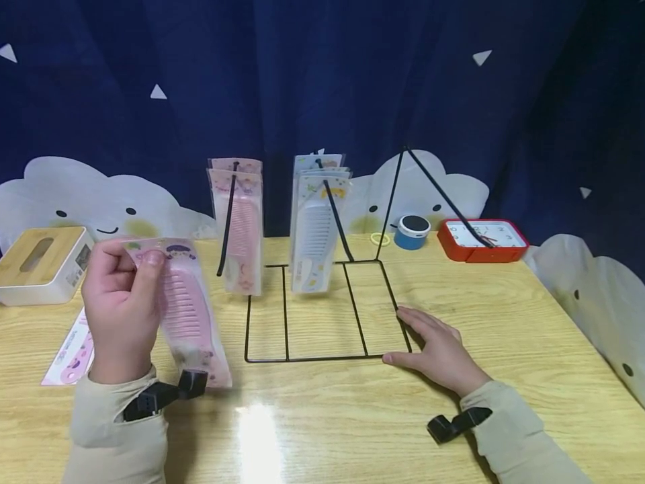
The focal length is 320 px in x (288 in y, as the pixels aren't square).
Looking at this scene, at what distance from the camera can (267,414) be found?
16.75 inches

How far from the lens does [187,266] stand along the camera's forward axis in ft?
0.95

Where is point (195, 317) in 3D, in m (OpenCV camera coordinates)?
(-0.133, 0.087, 0.325)

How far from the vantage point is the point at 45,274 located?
494 mm

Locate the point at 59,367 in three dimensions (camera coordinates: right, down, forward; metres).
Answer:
(-0.388, 0.206, 0.442)

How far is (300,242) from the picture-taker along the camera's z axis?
44.6 centimetres

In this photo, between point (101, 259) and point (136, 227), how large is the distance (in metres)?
0.42

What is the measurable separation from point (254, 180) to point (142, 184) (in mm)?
296

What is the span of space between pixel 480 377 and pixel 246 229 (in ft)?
1.22

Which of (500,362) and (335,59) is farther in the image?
(500,362)

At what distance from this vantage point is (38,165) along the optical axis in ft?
1.63

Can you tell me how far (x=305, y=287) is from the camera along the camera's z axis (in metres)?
0.54

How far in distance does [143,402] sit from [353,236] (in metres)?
0.52

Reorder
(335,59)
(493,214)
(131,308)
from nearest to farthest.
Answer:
(131,308) < (335,59) < (493,214)

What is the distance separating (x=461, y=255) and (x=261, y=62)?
520mm

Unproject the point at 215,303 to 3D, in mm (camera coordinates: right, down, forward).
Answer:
(-187, 119, 548)

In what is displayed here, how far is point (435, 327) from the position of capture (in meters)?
0.50

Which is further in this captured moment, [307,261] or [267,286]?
[267,286]

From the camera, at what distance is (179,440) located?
394 millimetres

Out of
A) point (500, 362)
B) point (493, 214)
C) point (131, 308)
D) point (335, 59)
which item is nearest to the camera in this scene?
point (131, 308)

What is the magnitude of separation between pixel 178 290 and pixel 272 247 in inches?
14.04

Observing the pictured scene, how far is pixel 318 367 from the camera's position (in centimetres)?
47.9

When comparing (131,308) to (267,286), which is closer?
(131,308)
